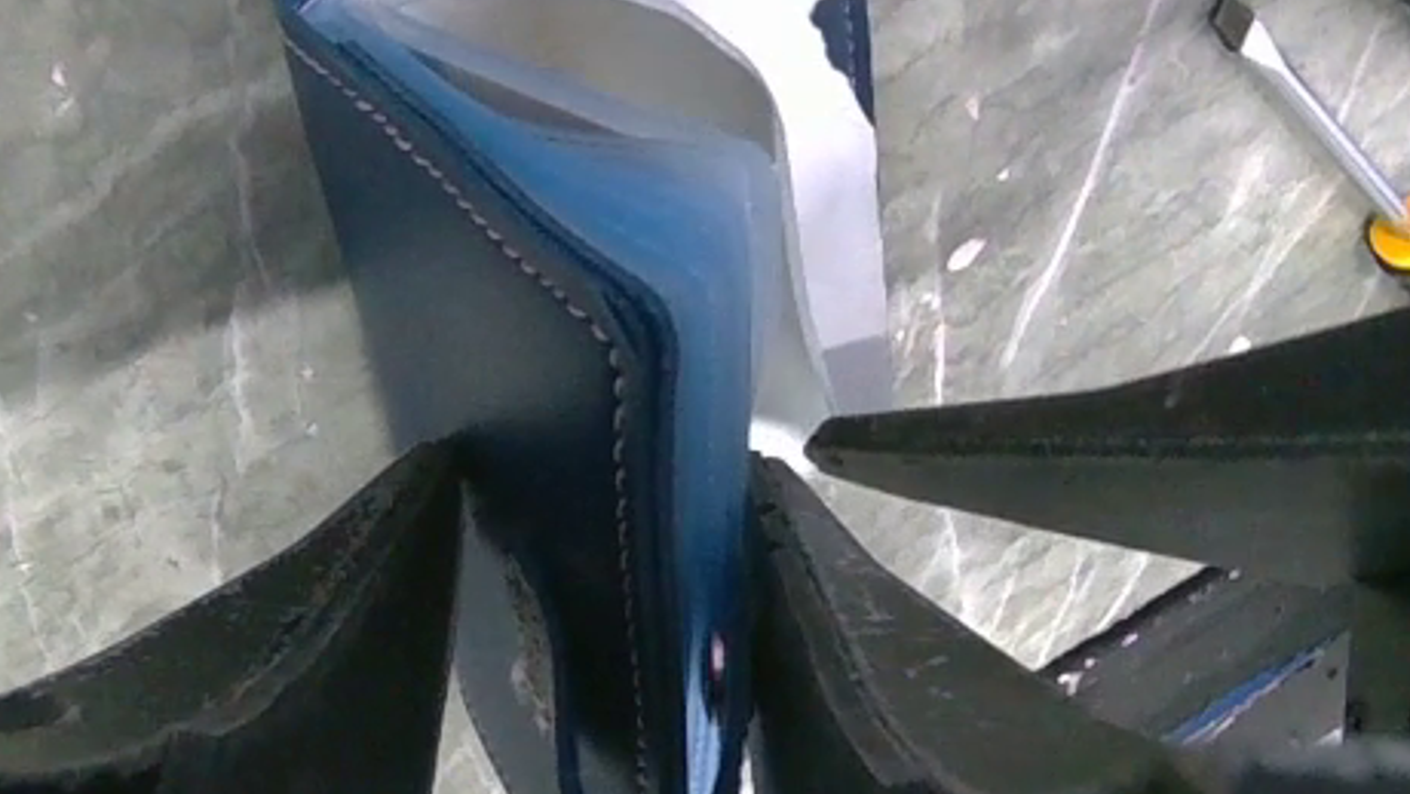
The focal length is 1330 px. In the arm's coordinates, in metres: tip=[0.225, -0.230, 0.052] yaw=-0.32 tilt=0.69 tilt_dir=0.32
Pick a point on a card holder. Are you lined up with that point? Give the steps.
Card holder: at (617, 295)
Where the gripper would land if it went straight down: (437, 318)
Gap right in the image ≈ -0.014 m, after correcting for the viewing angle (in raw pixels, the point is right of the landing spot)
Gap up in the image ≈ 0.039 m
Image right, in the arm's axes = (cos(yaw), sin(yaw)) = (cos(-0.32), sin(-0.32)) = (0.949, -0.315)
Image up, in the arm's axes = (-sin(yaw), cos(yaw)) = (0.315, 0.949)
Move = gap right × image right + gap up × image up = -0.014 × (0.949, -0.315) + 0.039 × (0.315, 0.949) = (-0.001, 0.041) m
Goal = tip + move = (0.225, -0.230) + (-0.001, 0.041) = (0.224, -0.189) m
Distance to move = √((-0.001)² + 0.041²) = 0.041 m
Lined up (within 0.02 m)? 0.041 ≥ 0.02, so no
